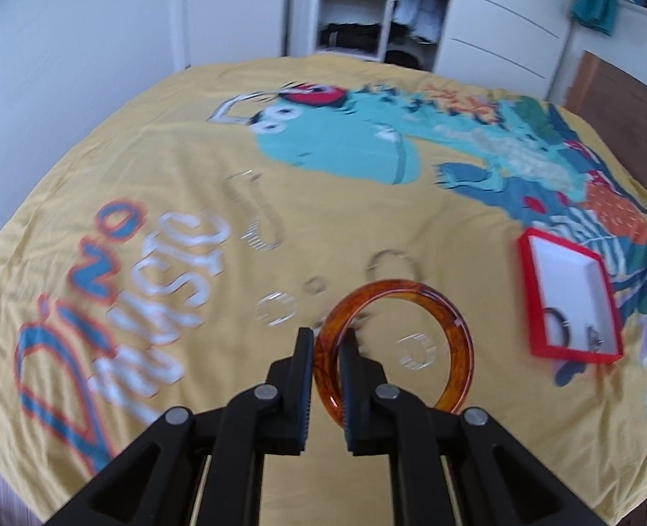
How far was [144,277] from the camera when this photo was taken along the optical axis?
0.31 m

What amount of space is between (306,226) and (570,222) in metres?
0.57

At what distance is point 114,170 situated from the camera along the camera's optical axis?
0.44 metres

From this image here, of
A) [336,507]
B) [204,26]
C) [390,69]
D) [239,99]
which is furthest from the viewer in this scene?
[204,26]

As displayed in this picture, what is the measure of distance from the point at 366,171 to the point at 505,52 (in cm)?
142.2

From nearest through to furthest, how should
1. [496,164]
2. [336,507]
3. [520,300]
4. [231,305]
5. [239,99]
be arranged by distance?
[336,507] < [231,305] < [520,300] < [496,164] < [239,99]

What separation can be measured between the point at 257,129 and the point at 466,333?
556 millimetres

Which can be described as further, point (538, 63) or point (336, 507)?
point (538, 63)

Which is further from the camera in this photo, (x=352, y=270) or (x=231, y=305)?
(x=352, y=270)

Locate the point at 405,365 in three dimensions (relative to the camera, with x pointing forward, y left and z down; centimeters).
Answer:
(28.1, -8.6, 10.7)

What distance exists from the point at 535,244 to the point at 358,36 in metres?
1.46

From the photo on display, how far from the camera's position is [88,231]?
0.34 metres

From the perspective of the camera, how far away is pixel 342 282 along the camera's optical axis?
34.2cm

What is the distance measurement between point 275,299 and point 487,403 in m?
0.27

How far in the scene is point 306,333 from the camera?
112 mm

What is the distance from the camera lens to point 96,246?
327 mm

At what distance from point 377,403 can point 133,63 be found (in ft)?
7.12

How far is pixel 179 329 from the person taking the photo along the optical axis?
0.906ft

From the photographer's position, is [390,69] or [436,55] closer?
[390,69]

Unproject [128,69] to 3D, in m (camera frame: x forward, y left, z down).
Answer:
(1.217, 1.250, -1.231)

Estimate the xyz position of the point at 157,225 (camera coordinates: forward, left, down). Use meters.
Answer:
(0.359, 0.235, -0.052)

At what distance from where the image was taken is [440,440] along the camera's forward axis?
0.205 feet

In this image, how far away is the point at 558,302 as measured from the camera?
33.8 centimetres
